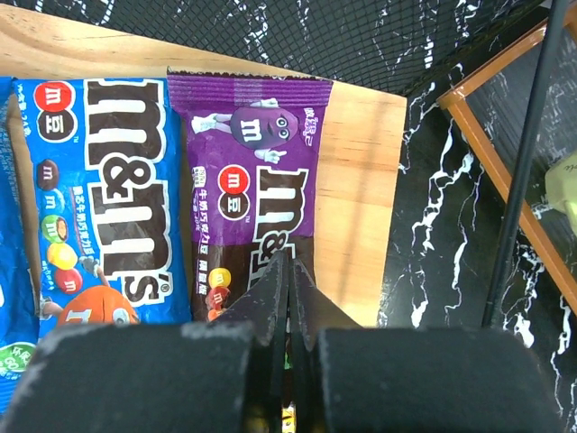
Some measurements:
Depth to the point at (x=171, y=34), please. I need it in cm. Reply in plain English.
That's 31 centimetres.

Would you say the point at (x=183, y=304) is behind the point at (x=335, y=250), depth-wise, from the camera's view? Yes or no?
No.

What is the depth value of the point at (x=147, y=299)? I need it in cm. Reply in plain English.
Maybe 13 centimetres.

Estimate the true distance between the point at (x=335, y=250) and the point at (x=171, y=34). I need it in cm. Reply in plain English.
~26 centimetres

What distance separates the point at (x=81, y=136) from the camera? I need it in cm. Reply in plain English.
Estimated at 12 centimetres.

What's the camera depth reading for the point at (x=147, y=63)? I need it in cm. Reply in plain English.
About 15 centimetres.

